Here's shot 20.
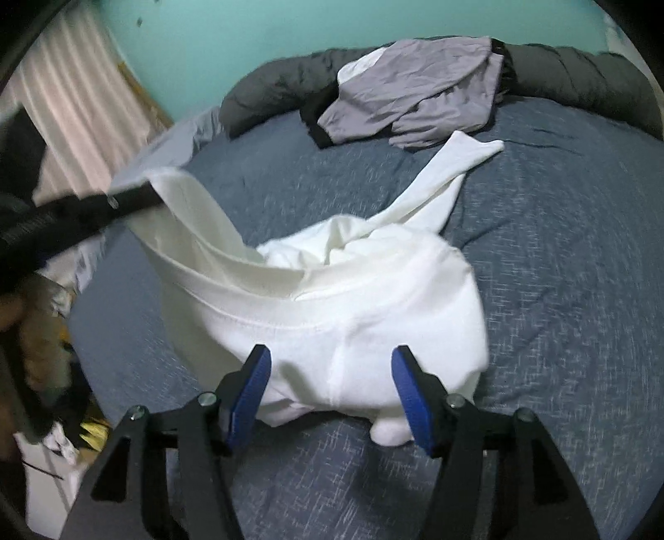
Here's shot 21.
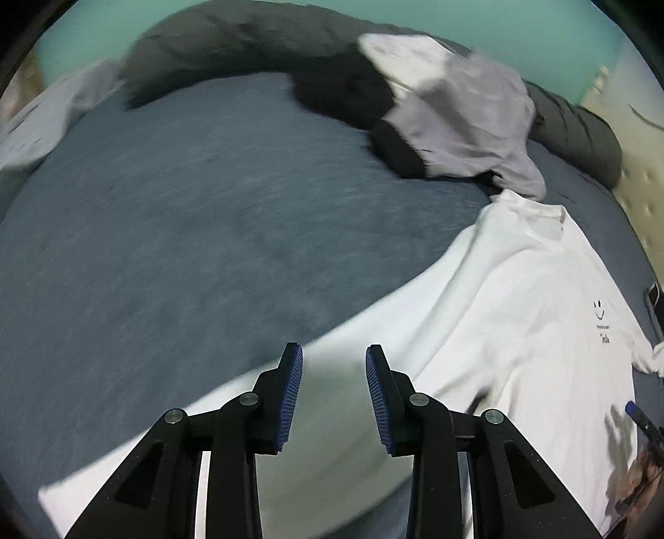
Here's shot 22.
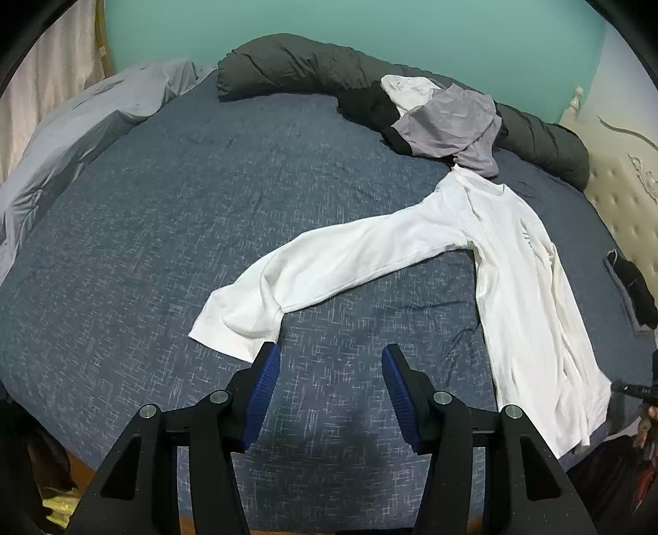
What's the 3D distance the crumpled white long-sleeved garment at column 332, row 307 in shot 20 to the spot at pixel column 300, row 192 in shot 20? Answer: The actual distance between the crumpled white long-sleeved garment at column 332, row 307 in shot 20 and the spot at pixel column 300, row 192 in shot 20 is close to 33.2 centimetres.
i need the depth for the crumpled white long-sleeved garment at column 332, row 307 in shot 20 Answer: The camera is separated from the crumpled white long-sleeved garment at column 332, row 307 in shot 20 by 15.6 centimetres.
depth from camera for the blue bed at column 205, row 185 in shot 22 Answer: From the lens, the blue bed at column 205, row 185 in shot 22 is about 38.6 centimetres away.
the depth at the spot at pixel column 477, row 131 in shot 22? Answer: The depth of the spot at pixel column 477, row 131 in shot 22 is 60.2 centimetres.
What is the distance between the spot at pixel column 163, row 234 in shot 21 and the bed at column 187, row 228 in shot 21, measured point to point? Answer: Going straight from the spot at pixel column 163, row 234 in shot 21 to the bed at column 187, row 228 in shot 21 covers 2.5 centimetres.
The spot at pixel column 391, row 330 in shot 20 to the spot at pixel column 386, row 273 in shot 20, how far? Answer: The distance of the spot at pixel column 391, row 330 in shot 20 from the spot at pixel column 386, row 273 in shot 20 is about 3.6 centimetres.
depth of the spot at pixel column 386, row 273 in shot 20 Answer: From where the picture was taken, the spot at pixel column 386, row 273 in shot 20 is about 15.9 centimetres away.
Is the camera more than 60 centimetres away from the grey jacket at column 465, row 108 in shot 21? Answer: no
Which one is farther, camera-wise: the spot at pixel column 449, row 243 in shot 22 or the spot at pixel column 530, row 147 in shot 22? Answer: Seen from the camera, of the spot at pixel column 449, row 243 in shot 22 and the spot at pixel column 530, row 147 in shot 22 the further one is the spot at pixel column 530, row 147 in shot 22.
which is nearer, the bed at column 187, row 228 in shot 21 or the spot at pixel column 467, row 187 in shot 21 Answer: When the bed at column 187, row 228 in shot 21 and the spot at pixel column 467, row 187 in shot 21 are compared by distance to the camera, the closer is the bed at column 187, row 228 in shot 21.
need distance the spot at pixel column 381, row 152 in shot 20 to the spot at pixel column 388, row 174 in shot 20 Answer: In the real scene, the spot at pixel column 381, row 152 in shot 20 and the spot at pixel column 388, row 174 in shot 20 are separated by 8.6 centimetres, point to point.
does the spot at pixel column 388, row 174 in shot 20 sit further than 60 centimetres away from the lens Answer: no
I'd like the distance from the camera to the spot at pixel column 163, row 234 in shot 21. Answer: Seen from the camera, the spot at pixel column 163, row 234 in shot 21 lies at a depth of 20.1 centimetres.
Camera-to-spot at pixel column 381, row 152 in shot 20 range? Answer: The image puts the spot at pixel column 381, row 152 in shot 20 at a depth of 42.9 centimetres.
